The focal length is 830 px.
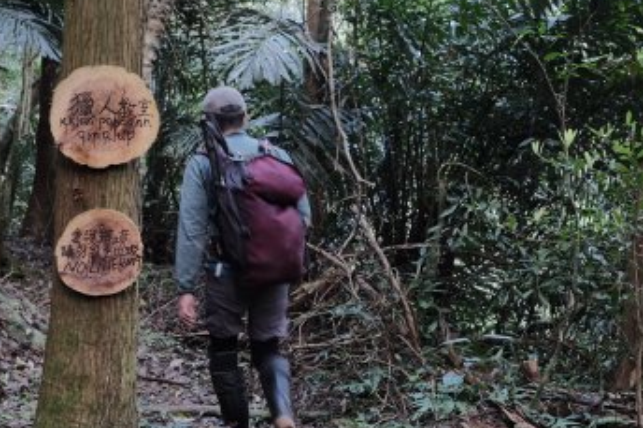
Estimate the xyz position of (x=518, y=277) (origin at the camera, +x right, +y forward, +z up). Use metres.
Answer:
(1.29, 5.53, -0.42)

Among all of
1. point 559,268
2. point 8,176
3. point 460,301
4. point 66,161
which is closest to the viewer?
point 66,161

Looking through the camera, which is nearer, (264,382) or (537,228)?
(264,382)

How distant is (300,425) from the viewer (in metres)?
4.71

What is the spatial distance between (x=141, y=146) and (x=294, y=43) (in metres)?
3.19

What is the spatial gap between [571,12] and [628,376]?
3348 mm

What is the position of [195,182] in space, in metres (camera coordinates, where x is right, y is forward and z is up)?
(-0.59, 3.86, 0.15)

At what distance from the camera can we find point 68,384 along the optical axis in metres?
3.35

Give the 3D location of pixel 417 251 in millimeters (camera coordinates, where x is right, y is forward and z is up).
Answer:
(802, 7019, -317)

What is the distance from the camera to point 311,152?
265 inches

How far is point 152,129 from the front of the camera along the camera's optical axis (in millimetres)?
3438

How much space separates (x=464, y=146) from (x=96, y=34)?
439 cm

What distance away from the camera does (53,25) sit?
657cm

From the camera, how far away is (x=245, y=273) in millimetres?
3831

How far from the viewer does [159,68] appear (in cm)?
809

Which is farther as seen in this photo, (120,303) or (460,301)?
(460,301)

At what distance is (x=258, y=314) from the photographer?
13.3 feet

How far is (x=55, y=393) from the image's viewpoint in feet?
11.0

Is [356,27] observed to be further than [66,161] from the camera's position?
Yes

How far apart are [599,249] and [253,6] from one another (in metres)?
4.75

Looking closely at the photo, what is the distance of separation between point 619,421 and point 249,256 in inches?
83.6

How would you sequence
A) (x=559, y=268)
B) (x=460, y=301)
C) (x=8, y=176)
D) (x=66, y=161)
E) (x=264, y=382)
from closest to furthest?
(x=66, y=161)
(x=264, y=382)
(x=559, y=268)
(x=460, y=301)
(x=8, y=176)

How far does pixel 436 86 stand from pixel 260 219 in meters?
3.66
